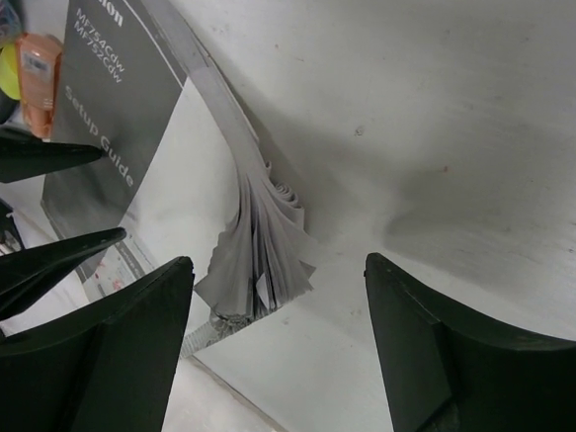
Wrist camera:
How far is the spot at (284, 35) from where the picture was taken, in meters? approx. 0.139 m
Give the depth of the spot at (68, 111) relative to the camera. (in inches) approx. 9.5 in
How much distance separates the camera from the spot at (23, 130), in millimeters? approx. 314 mm
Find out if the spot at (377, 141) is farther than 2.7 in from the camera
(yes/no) yes
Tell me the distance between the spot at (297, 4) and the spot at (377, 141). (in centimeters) approx. 5.4 cm
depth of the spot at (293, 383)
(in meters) approx. 0.246 m
